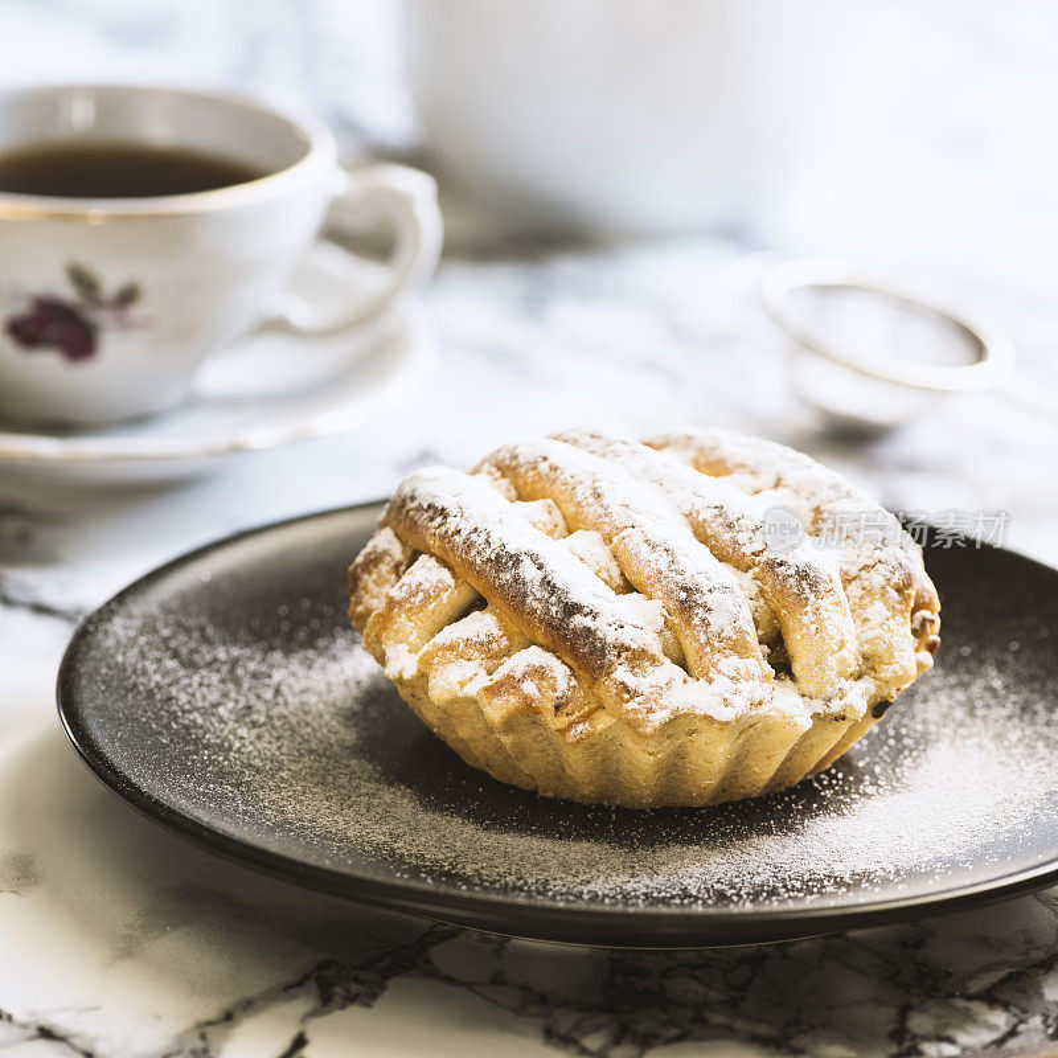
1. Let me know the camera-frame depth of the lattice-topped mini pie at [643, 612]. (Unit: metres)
0.316 metres
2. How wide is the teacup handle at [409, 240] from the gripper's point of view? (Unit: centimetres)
2.5 centimetres
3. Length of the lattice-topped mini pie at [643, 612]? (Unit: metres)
0.085 metres
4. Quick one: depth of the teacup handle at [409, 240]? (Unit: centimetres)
46.5 centimetres
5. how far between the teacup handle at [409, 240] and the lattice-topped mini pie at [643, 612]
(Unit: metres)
0.170 metres
